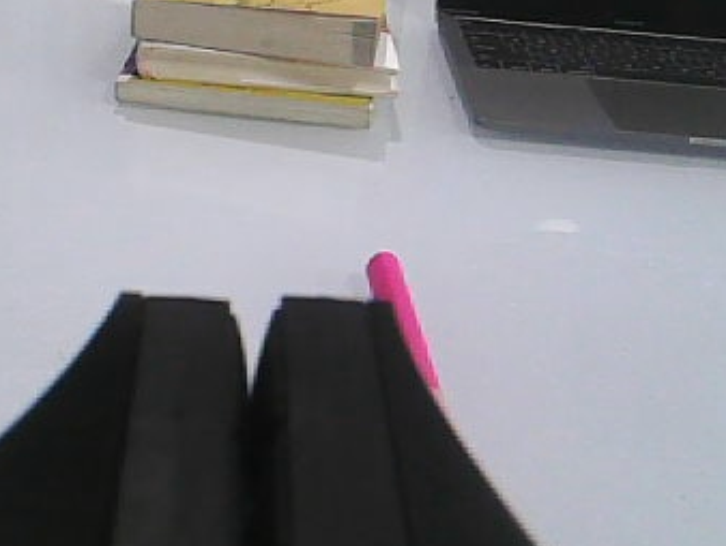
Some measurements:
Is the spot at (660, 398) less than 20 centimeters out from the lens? no
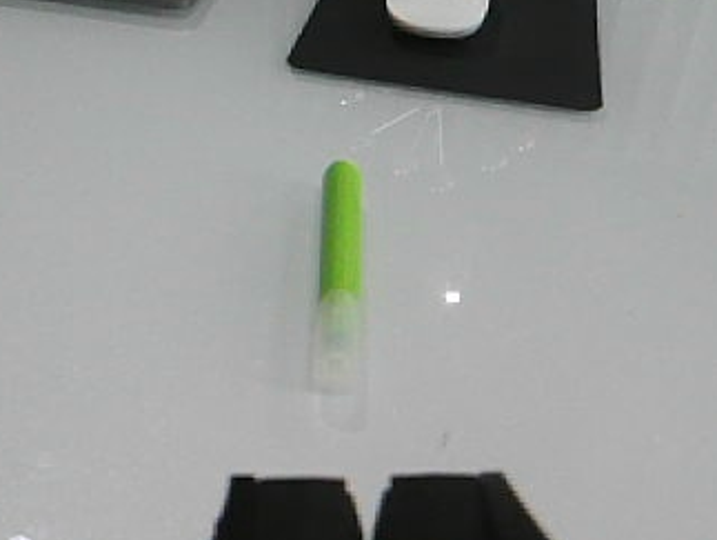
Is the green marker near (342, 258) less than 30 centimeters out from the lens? no
